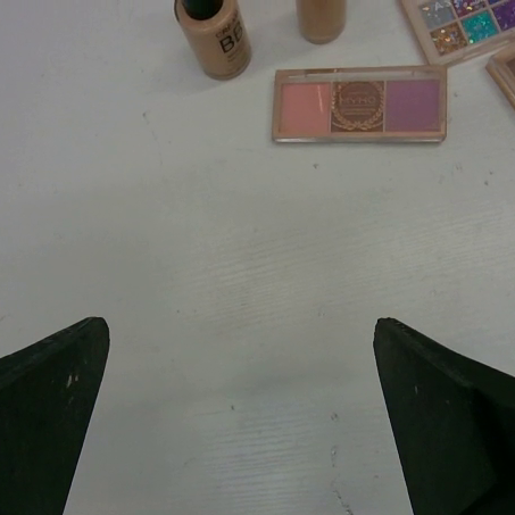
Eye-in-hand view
With the pink palette as the fixed target, is the tan bottle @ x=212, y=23 moved down or up in the image?
=> down
From the camera's view, to reach the pink palette, which way must the tan bottle travel horizontally?
=> right
